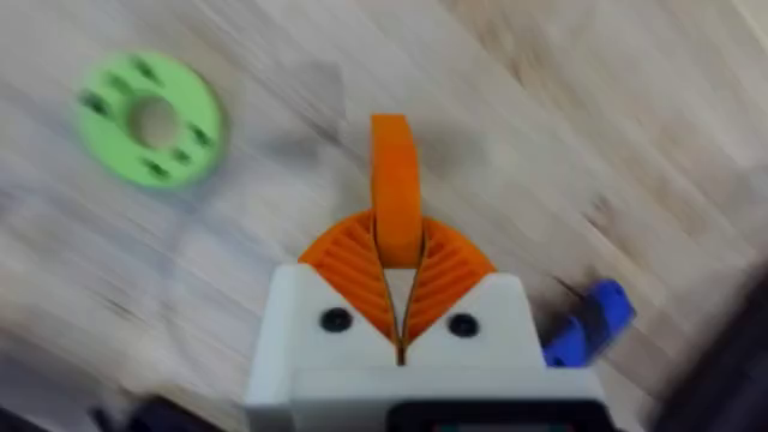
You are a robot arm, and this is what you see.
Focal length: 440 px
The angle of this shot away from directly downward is 16°.
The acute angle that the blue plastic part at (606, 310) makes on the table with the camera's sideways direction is 39°.
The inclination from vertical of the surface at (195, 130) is 88°.
